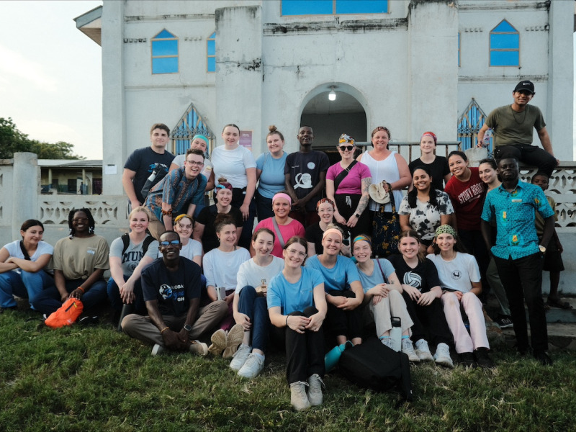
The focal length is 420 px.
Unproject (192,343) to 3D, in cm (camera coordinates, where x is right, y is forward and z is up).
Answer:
(-96, 422, -128)

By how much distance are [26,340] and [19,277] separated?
120 cm

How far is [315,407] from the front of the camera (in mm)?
3265

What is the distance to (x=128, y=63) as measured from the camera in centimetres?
1312

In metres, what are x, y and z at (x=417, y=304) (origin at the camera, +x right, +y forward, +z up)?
(1.36, 4.38, -0.93)

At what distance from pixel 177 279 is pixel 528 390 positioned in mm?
3405

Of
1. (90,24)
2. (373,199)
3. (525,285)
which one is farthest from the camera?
(90,24)

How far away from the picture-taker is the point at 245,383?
3.56m

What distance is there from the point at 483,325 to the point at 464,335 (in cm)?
22

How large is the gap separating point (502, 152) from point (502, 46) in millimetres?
8790

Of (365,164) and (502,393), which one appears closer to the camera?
(502,393)

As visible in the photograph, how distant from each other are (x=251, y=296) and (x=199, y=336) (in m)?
0.74

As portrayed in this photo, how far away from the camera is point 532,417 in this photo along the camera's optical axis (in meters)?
3.14

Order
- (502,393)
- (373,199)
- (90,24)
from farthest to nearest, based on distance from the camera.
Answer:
1. (90,24)
2. (373,199)
3. (502,393)

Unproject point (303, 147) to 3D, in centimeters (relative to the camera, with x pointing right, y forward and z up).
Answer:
(21, 561, 92)

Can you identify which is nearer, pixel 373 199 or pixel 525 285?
pixel 525 285

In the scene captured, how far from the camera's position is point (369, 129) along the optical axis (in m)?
11.3

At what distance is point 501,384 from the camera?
358 cm

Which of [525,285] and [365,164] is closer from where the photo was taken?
[525,285]

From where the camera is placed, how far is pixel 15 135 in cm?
3538

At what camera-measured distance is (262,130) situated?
11.1m

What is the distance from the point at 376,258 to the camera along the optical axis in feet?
15.3

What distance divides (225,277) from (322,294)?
1329mm
